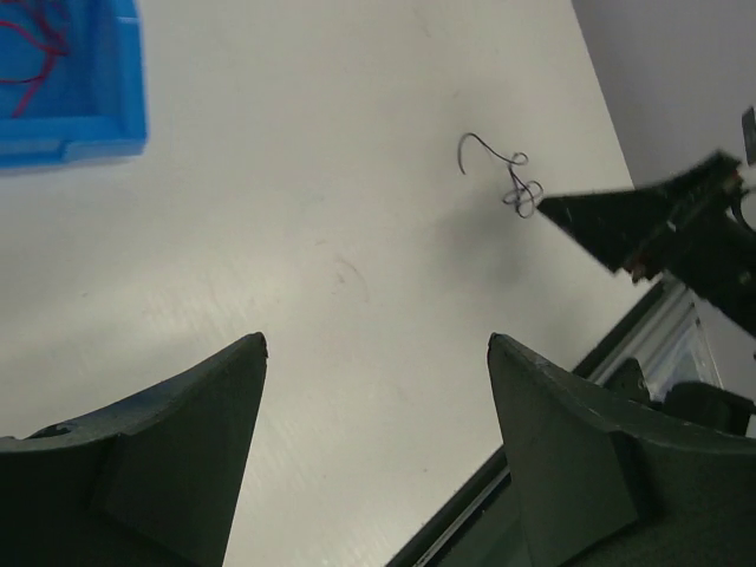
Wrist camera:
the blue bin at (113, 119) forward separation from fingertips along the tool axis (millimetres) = 157
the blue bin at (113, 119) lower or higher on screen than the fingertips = higher
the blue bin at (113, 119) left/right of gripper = left
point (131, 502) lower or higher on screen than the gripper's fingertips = lower
